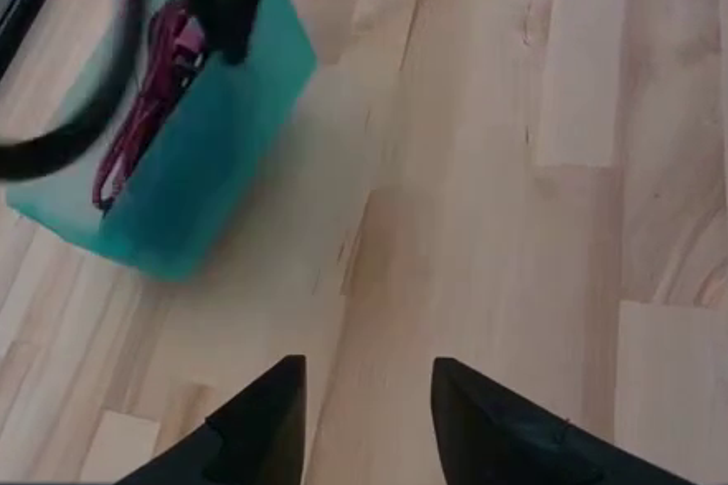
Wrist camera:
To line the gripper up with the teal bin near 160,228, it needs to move one hundred four millimetres to the left.
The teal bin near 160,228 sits three hundred millimetres from the camera.
